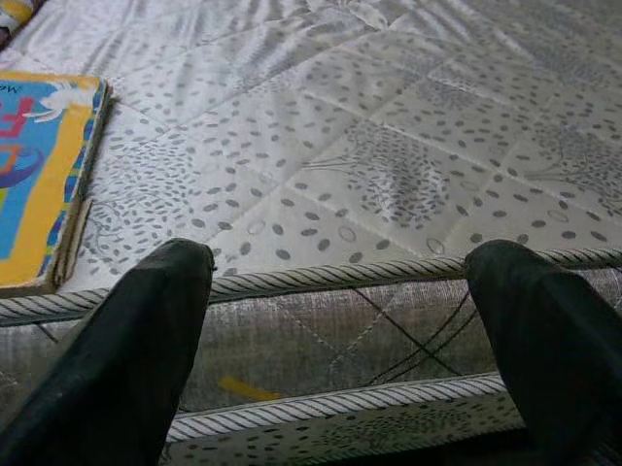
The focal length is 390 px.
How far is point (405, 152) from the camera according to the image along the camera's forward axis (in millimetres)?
273

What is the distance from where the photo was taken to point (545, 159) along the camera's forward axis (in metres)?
0.278

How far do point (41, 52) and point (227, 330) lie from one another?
33.3 centimetres

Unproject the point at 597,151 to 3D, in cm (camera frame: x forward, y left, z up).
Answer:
(28.9, -20.9, 5.7)

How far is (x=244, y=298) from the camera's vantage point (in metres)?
0.189

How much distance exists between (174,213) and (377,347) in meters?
0.132

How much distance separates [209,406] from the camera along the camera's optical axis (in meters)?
0.201

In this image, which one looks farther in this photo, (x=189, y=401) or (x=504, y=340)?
(x=189, y=401)

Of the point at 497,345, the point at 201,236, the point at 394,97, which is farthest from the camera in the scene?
the point at 394,97

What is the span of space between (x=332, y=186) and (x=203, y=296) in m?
0.160

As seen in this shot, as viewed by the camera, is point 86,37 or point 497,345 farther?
point 86,37

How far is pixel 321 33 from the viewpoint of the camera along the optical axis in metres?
0.419

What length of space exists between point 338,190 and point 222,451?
0.165 m

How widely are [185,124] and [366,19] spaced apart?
28.4 centimetres

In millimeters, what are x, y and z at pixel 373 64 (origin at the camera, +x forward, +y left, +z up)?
(371, -59, 154)

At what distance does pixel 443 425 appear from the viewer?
0.854 ft

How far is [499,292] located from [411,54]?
1.196 feet

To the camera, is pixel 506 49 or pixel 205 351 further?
pixel 506 49

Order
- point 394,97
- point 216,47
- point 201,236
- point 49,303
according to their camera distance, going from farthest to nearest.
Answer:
point 216,47, point 394,97, point 201,236, point 49,303

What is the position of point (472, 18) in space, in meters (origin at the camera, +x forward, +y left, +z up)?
(0.480, -0.197, 0.255)

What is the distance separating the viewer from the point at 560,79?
375 mm

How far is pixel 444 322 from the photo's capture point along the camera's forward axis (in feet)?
0.663

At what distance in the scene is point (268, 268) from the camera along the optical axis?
200mm
